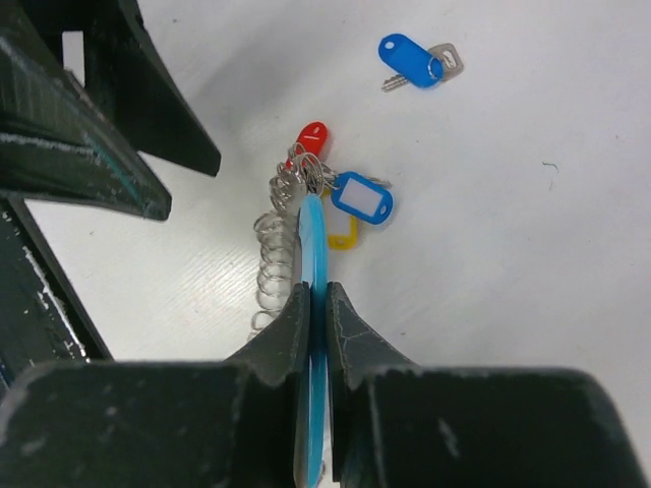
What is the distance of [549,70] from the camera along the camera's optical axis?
0.812ft

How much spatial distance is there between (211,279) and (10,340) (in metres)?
0.16

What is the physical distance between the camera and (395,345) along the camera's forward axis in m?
0.24

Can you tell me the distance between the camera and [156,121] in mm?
208

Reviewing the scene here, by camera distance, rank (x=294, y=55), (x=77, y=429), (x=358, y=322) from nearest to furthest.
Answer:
(x=77, y=429), (x=358, y=322), (x=294, y=55)

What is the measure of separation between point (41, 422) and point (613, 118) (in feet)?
0.99

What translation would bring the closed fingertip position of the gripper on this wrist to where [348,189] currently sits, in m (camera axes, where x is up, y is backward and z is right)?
(0.052, -0.099, 0.016)

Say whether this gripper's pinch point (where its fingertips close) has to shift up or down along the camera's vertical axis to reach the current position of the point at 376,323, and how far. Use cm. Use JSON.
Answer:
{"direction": "down", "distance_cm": 3.2}

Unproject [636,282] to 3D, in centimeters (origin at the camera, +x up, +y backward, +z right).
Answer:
(-2.1, -22.6, 17.9)

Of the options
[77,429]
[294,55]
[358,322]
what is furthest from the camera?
[294,55]

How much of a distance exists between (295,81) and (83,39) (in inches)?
5.03

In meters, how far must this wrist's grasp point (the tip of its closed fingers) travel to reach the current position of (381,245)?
0.11

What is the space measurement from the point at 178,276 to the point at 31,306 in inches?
4.59

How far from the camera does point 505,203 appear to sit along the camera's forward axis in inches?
9.56

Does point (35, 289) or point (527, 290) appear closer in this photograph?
point (527, 290)

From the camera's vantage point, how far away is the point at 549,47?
249 millimetres

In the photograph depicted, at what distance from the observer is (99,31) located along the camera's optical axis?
0.19 meters

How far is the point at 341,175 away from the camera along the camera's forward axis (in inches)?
9.95

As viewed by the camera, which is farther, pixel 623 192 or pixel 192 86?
pixel 192 86

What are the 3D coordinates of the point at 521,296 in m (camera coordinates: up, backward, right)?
(-0.030, -0.235, 0.117)

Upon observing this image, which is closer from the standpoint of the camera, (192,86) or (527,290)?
(527,290)

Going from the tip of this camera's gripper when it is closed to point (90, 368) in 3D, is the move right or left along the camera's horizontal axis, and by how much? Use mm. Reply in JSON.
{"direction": "left", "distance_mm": 19}

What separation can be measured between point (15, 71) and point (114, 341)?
192 millimetres

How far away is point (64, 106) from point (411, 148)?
18.9 cm

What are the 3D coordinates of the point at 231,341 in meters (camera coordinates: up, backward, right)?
(-0.063, -0.261, -0.062)

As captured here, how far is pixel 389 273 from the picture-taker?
24.9 cm

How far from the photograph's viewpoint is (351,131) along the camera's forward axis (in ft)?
0.86
